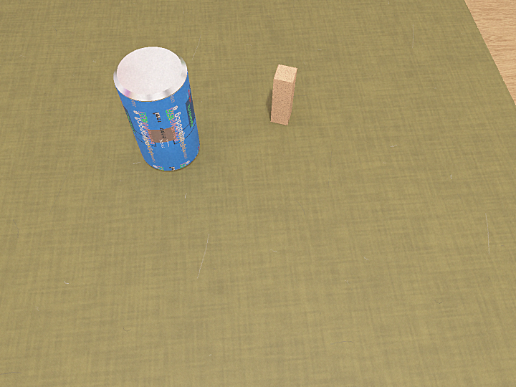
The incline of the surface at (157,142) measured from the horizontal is 90 degrees.
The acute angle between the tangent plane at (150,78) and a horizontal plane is 0 degrees.
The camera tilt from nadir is 29 degrees.
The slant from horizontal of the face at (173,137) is 90 degrees.
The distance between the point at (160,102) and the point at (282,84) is 13.9 centimeters.
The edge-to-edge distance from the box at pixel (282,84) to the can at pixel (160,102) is 8.8 centimeters.
